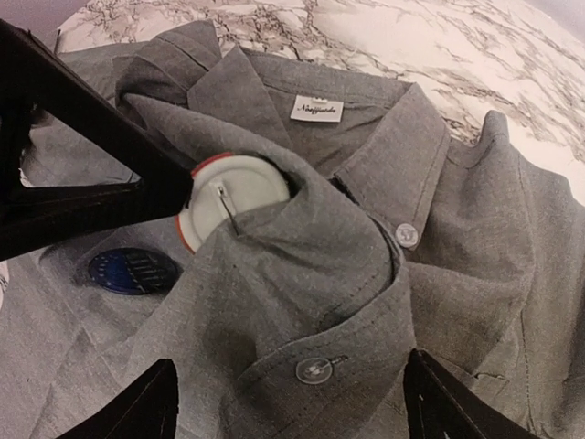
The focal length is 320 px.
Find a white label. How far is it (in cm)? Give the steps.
Pixel: (309, 109)
Endpoints: (294, 107), (341, 113)
Span in pixels = √((341 - 294)² + (113 - 107)²) = 47 px
True span ≈ 3.2 cm
Depth = focal length · true span / span in pixels = 320 · 3.2 / 47 = 21.8 cm
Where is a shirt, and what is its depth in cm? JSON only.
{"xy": [317, 287], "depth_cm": 9.5}
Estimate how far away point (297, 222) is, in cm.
9.8
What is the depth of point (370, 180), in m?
0.152
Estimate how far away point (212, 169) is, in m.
0.100
